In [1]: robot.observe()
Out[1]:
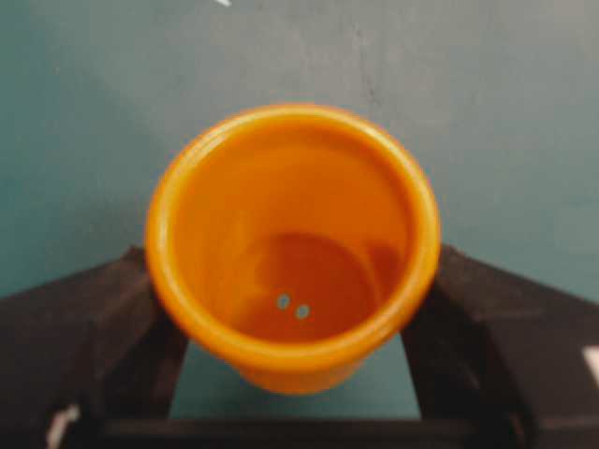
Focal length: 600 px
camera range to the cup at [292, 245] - 0.158 meters.
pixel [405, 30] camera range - 0.239 meters.
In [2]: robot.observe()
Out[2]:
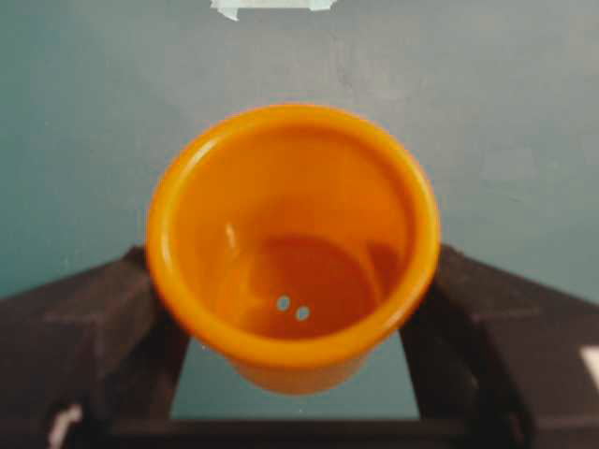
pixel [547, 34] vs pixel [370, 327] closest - Pixel [370, 327].
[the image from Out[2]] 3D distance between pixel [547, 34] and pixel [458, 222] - 0.141 meters.
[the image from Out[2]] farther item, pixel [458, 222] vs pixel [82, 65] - Pixel [82, 65].
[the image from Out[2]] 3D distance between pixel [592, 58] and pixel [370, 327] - 0.278 meters.
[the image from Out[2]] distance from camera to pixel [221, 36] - 0.327 meters.
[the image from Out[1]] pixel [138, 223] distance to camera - 0.207 meters.
